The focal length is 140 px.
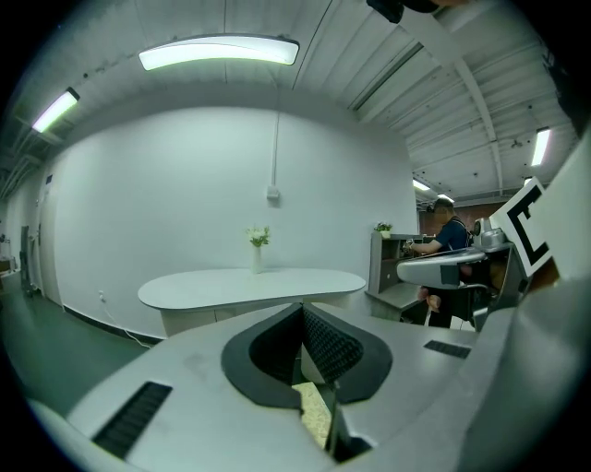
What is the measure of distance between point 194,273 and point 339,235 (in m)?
1.125

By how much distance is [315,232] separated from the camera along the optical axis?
1115mm

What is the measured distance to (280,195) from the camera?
3.392 ft

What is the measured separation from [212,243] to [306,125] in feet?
4.189

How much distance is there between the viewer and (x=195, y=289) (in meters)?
0.515

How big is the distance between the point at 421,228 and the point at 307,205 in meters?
5.553

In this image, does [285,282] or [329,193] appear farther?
[329,193]

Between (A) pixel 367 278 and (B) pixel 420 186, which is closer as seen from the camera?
(A) pixel 367 278

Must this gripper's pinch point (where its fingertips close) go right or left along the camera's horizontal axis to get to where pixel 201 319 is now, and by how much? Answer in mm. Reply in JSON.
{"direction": "left", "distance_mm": 386}

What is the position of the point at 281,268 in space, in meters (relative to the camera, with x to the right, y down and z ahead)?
(-0.116, 0.247, 1.020)

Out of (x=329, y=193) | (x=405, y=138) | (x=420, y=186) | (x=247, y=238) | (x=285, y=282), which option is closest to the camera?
(x=285, y=282)

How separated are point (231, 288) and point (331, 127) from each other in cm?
156.7

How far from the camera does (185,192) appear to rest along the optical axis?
32.82 inches

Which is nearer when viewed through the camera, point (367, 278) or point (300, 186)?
point (300, 186)

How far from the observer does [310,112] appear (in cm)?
108.8

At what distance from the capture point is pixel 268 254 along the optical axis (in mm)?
1015

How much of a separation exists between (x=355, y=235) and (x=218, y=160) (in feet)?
4.260

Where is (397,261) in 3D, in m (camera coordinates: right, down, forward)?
(1.101, 0.281, 1.319)

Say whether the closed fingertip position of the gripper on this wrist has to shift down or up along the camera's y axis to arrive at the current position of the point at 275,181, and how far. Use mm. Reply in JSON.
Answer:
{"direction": "up", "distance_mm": 474}

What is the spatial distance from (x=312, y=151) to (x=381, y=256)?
1138 mm

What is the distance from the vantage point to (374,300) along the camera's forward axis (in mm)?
1170

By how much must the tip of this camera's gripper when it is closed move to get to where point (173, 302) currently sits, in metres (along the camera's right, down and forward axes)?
(-0.443, 0.184, 0.256)

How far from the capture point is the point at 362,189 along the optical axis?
1248 millimetres

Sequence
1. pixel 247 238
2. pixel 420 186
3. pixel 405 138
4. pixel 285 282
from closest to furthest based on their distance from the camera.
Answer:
pixel 285 282 < pixel 247 238 < pixel 405 138 < pixel 420 186

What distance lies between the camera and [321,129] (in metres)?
1.122

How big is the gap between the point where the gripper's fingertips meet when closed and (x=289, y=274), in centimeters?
78.1

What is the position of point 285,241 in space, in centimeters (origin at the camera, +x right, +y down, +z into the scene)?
(-8.3, 4.7, 105.0)
